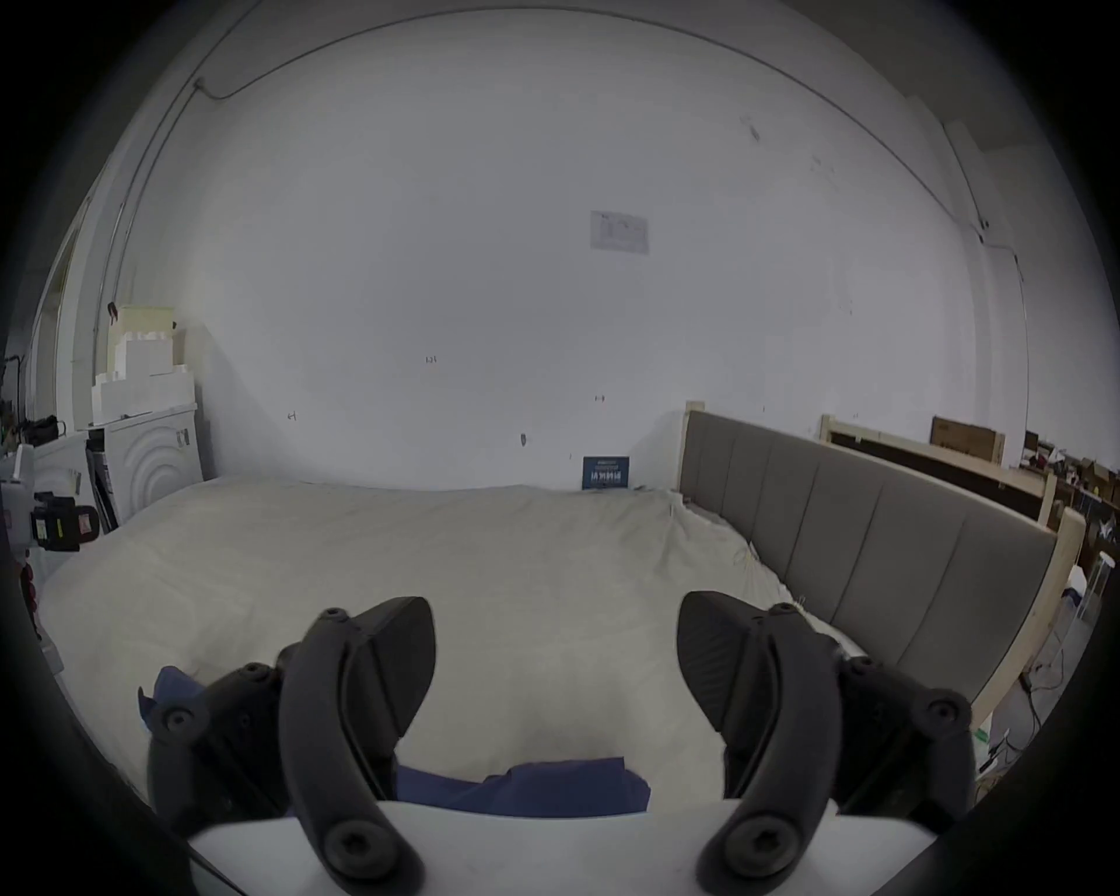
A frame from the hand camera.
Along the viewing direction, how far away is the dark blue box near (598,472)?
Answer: Around 1243 millimetres.
